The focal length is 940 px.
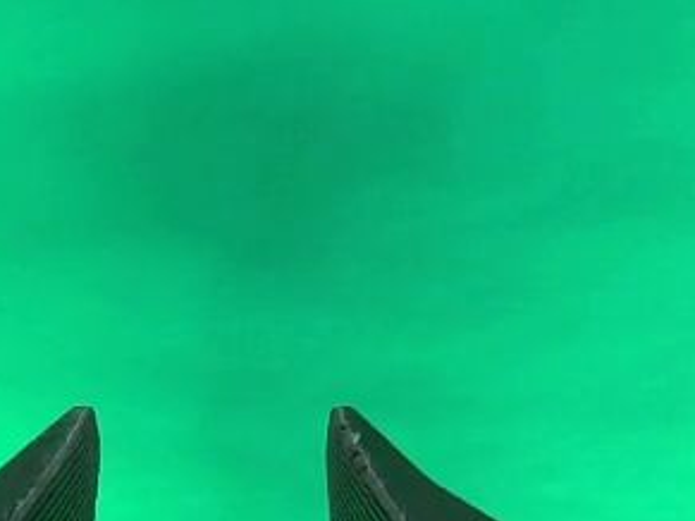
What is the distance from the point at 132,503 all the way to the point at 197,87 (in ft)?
0.336

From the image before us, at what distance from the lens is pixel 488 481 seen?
0.708ft

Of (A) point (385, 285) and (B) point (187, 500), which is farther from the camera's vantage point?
(B) point (187, 500)

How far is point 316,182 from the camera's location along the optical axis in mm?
190

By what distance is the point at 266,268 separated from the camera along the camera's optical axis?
198mm

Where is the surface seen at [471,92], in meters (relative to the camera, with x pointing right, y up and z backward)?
(0.023, 0.031, -0.182)

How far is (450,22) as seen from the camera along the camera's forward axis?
0.582ft

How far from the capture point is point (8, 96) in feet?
0.606

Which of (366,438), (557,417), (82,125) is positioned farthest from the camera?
(557,417)

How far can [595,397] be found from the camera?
0.206 m

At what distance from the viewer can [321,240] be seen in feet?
0.639

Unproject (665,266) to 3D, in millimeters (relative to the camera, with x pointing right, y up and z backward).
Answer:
(61, -1, -194)

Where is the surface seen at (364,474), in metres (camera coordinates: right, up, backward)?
(0.002, -0.026, -0.113)

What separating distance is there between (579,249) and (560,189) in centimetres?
1.3

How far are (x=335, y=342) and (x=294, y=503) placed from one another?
0.044 metres

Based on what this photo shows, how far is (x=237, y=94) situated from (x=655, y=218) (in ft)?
0.275

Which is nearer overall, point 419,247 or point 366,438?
point 366,438

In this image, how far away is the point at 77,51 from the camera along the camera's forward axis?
181mm

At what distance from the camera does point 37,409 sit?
0.212 m

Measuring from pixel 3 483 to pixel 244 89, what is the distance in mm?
101

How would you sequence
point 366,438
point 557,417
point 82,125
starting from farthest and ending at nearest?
point 557,417, point 82,125, point 366,438

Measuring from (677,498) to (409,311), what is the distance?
0.074m
